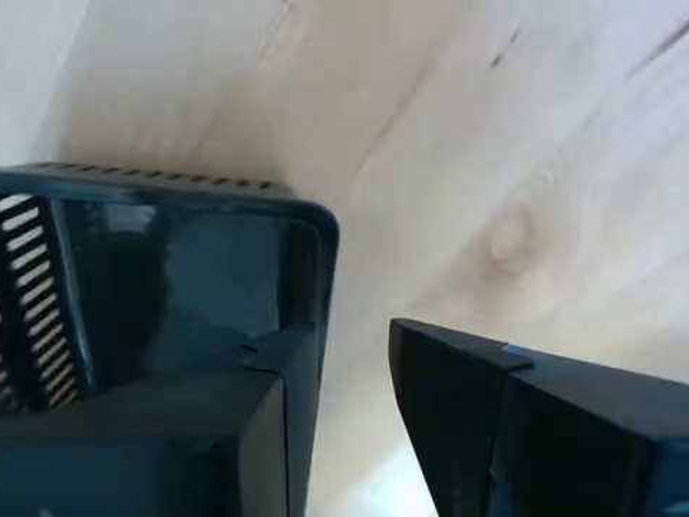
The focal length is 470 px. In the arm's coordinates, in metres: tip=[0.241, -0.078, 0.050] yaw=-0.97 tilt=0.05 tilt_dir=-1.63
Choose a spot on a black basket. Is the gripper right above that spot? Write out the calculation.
Black basket: pixel (89, 275)
Going straight down, the gripper lands at: (327, 252)
Offset right in the picture: about -0.090 m
Offset up in the picture: about -0.009 m
Picture right, in the arm's axes = (cos(yaw), sin(yaw)) = (cos(-0.97), sin(-0.97)) = (0.565, -0.825)
Picture up, in the arm's axes = (-sin(yaw), cos(yaw)) = (0.825, 0.565)
Move = offset right * picture right + offset up * picture up = -0.090 * (0.565, -0.825) + (-0.009) * (0.825, 0.565) = (-0.058, 0.069) m
Goal = tip + move = (0.241, -0.078) + (-0.058, 0.069) = (0.183, -0.009) m
Length of the move = sqrt((-0.058)^2 + 0.069^2) = 0.090 m
Lined up (within 0.02 m)? 0.090 >= 0.02, so no
